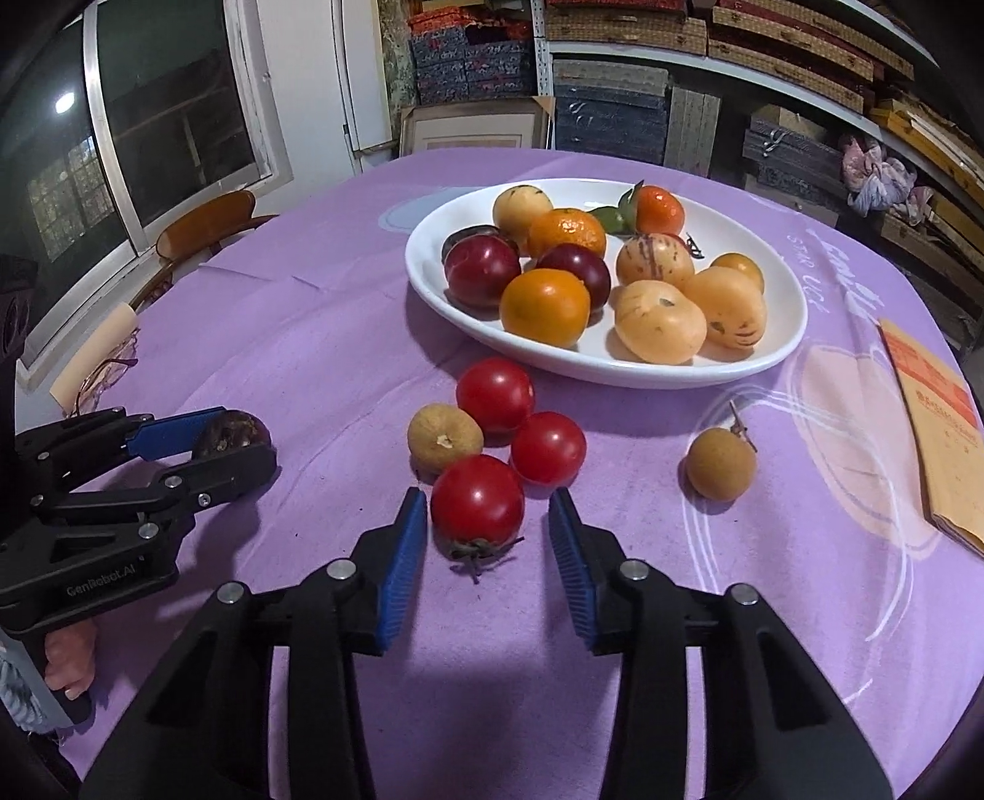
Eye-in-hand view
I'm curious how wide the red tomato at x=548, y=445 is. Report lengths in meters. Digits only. 0.026
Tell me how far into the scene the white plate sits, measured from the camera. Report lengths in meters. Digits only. 0.132
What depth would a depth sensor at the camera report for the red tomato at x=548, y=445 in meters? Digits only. 0.129
